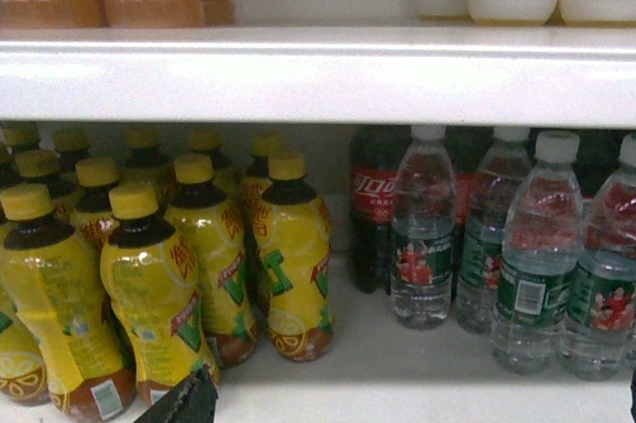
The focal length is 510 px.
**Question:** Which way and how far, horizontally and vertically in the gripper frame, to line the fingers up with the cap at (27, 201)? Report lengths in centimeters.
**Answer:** Left: 24.3 centimeters, down: 6.1 centimeters

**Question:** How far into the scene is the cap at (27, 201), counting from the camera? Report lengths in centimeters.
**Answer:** 34.5 centimeters

